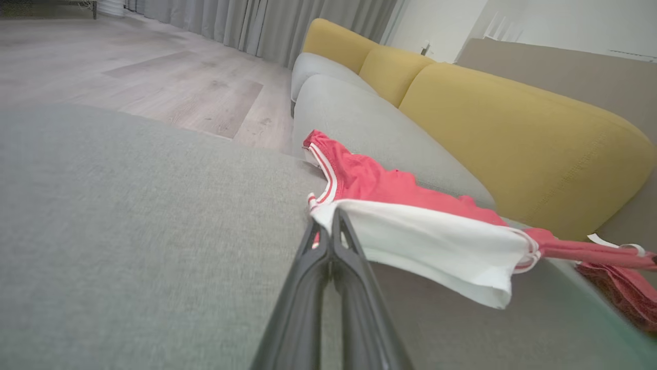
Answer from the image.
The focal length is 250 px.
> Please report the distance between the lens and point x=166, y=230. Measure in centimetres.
About 18.1 cm.
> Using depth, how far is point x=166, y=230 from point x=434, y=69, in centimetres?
About 154.4 cm.
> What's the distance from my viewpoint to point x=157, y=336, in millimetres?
About 128 mm.
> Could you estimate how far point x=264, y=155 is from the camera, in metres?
About 0.347 m.
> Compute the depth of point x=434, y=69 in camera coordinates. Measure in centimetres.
About 135.7 cm.
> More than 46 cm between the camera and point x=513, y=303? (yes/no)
No.
